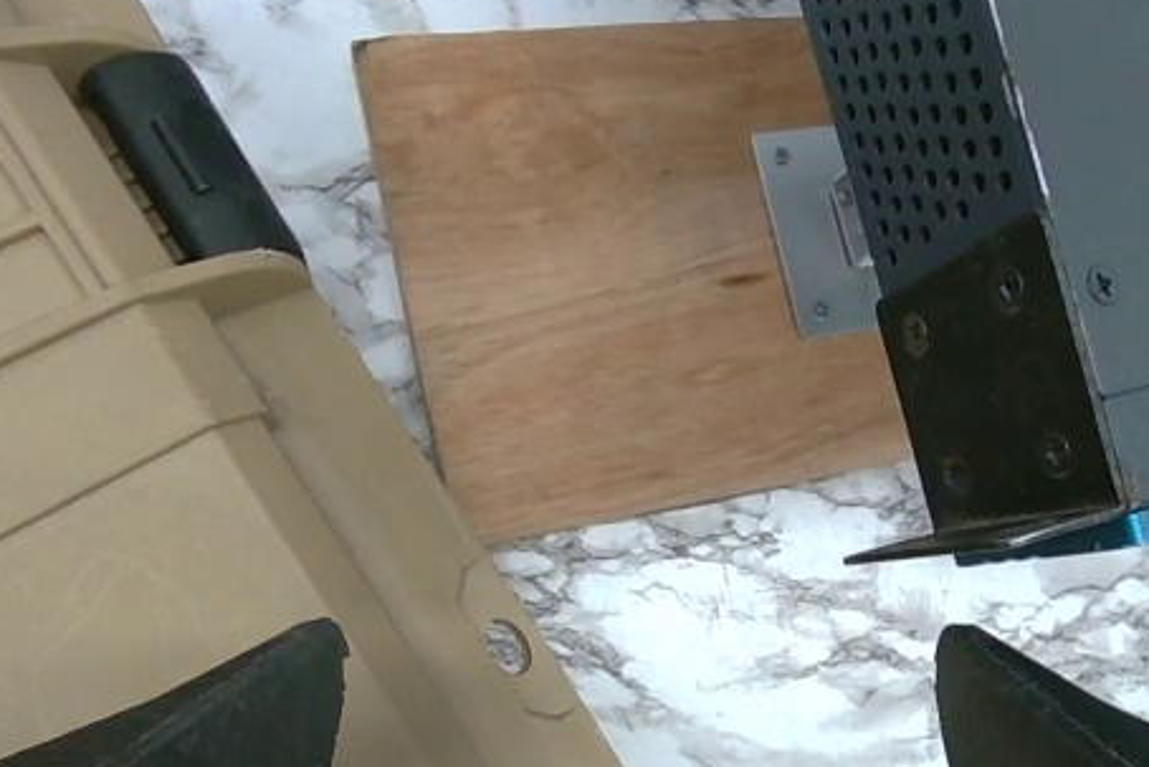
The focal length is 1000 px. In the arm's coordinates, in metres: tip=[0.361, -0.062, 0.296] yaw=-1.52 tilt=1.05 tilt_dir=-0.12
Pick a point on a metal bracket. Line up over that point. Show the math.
Metal bracket: at (823, 254)
Going straight down, the gripper lands at: (540, 658)
Error right in the picture ≈ 0.152 m
Error up in the picture ≈ 0.191 m
Picture right, in the arm's axes = (cos(yaw), sin(yaw)) = (cos(-1.52), sin(-1.52)) = (0.051, -0.999)
Picture up, in the arm's axes = (-sin(yaw), cos(yaw)) = (0.999, 0.051)
Move = error right × picture right + error up × picture up = 0.152 × (0.051, -0.999) + 0.191 × (0.999, 0.051) = (0.199, -0.142) m
Target = tip + move = (0.361, -0.062) + (0.199, -0.142) = (0.560, -0.204) m
Distance to move = √(0.199² + (-0.142)²) = 0.244 m
Lined up to begin with (within 0.02 m)? 0.244 ≥ 0.02, so no
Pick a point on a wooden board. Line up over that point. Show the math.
Wooden board: at (616, 363)
Going straight down, the gripper lands at: (540, 658)
Error right in the picture ≈ 0.055 m
Error up in the picture ≈ 0.130 m
Picture right, in the arm's axes = (cos(yaw), sin(yaw)) = (cos(-1.52), sin(-1.52)) = (0.051, -0.999)
Picture up, in the arm's axes = (-sin(yaw), cos(yaw)) = (0.999, 0.051)
Move = error right × picture right + error up × picture up = 0.055 × (0.051, -0.999) + 0.130 × (0.999, 0.051) = (0.133, -0.048) m
Target = tip + move = (0.361, -0.062) + (0.133, -0.048) = (0.494, -0.110) m
Distance to move = √(0.133² + (-0.048)²) = 0.141 m
Lined up to begin with (within 0.02 m)? 0.141 ≥ 0.02, so no
